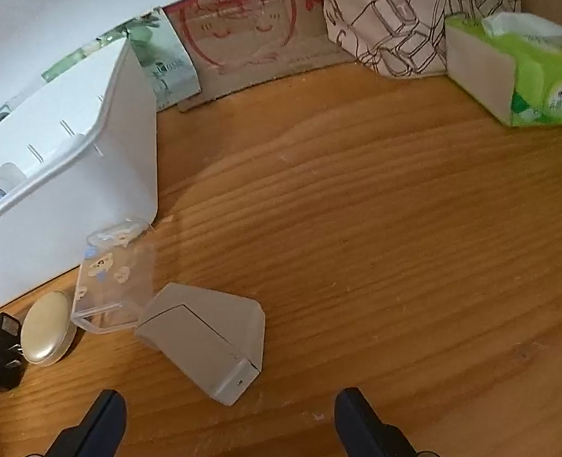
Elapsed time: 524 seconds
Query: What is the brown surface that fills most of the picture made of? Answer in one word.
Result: Wood
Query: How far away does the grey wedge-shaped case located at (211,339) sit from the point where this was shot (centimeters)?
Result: 13.4 cm from the camera.
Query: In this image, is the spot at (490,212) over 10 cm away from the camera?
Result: Yes
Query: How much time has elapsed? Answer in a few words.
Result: 524 seconds
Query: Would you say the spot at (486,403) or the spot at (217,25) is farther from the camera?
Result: The farther one is the spot at (217,25).
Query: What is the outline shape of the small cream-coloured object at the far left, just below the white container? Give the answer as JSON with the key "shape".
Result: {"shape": "round"}
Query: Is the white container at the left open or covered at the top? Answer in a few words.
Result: Open at the top
